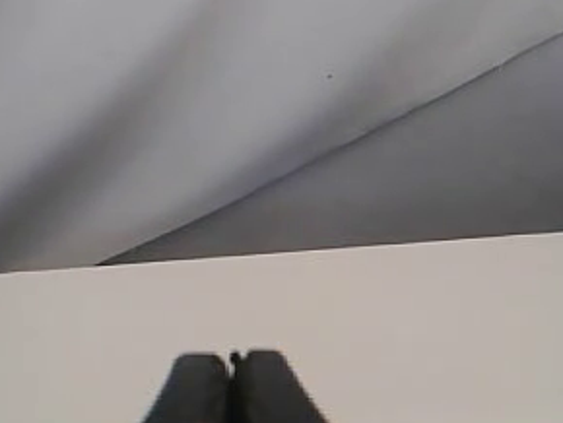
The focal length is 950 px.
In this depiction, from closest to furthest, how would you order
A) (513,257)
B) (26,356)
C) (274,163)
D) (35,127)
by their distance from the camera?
(26,356) → (513,257) → (35,127) → (274,163)

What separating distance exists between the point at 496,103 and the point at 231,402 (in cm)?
92.7

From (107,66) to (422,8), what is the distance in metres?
0.309

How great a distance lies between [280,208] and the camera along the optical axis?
3.253ft

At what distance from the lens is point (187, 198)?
3.153ft

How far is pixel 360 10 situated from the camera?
924mm

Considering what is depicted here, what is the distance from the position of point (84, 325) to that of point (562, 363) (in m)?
0.297

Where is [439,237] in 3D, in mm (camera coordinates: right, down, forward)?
(170, 28, 1045)

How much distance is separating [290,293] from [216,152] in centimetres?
32.1

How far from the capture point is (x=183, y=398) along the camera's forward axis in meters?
0.102

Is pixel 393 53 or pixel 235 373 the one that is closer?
pixel 235 373

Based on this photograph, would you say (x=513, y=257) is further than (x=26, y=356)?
Yes

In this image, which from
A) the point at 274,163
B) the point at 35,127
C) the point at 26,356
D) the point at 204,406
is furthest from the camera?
the point at 274,163

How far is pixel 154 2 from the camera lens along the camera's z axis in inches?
34.37

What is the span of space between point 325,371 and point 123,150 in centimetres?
43.6

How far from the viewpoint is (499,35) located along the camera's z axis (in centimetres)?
96.4

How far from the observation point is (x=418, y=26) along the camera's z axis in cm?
94.3

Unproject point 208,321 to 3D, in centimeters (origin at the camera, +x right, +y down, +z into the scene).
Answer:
(-4.8, 7.2, 62.4)

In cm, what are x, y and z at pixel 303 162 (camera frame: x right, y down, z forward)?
(2.3, -5.0, 97.3)

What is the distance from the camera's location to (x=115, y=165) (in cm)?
93.3

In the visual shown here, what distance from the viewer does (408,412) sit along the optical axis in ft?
1.716

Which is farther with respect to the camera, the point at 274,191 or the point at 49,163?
the point at 274,191

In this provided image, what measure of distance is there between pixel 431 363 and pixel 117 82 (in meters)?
0.456
